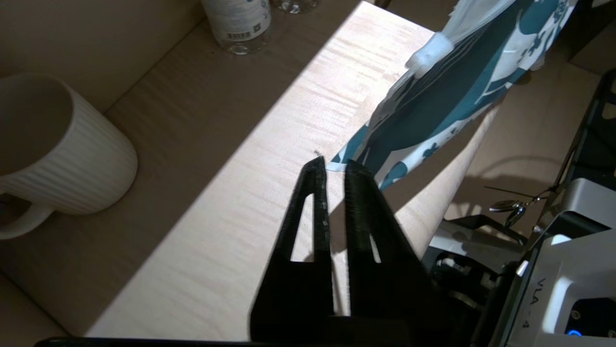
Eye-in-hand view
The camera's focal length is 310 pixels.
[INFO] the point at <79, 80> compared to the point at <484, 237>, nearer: the point at <79, 80>
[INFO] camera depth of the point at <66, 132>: 222 mm
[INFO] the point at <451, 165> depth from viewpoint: 315 mm
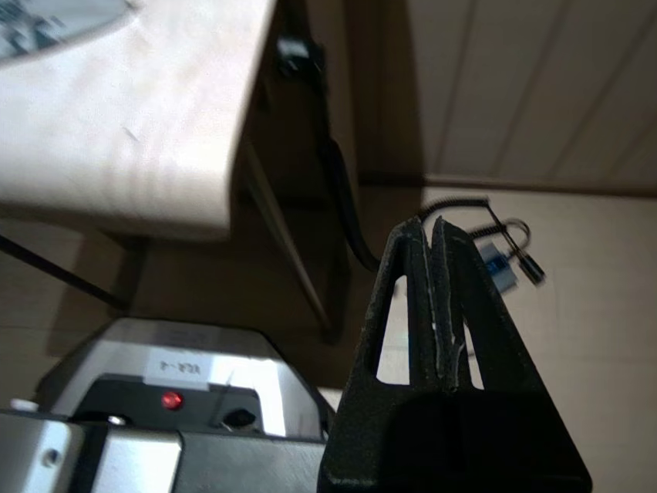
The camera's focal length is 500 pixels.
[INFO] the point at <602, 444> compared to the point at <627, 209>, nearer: the point at <602, 444>
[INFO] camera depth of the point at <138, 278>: 1164 mm
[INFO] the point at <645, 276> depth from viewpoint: 1000 mm
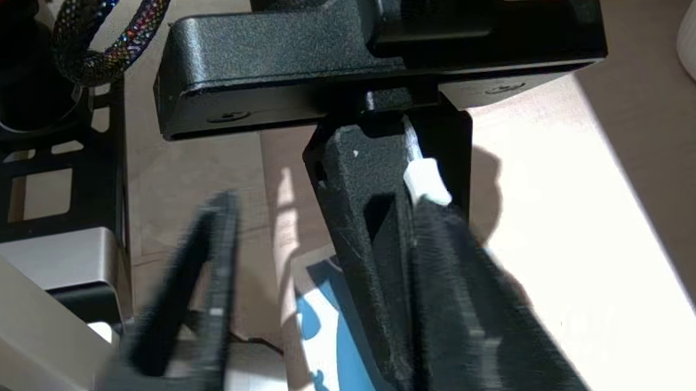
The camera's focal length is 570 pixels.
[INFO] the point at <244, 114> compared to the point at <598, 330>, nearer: the point at <244, 114>
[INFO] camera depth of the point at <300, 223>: 346 mm
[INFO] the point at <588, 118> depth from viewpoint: 372 mm
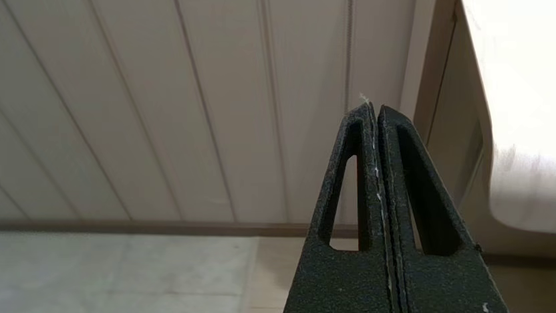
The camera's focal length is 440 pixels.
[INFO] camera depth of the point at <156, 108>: 762 mm
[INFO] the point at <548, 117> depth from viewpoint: 251 mm
